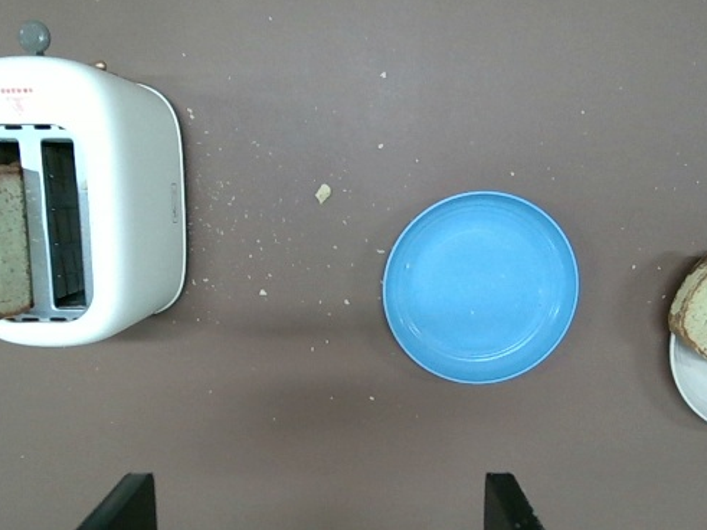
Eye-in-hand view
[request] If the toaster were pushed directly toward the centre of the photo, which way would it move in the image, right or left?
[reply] Right
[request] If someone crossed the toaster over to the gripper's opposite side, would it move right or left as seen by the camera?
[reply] Right
